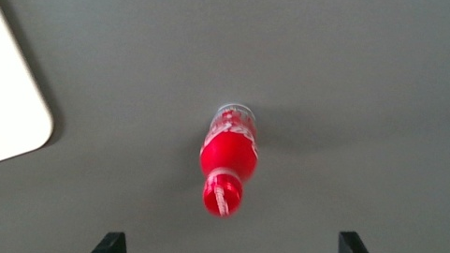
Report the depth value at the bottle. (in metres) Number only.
0.287
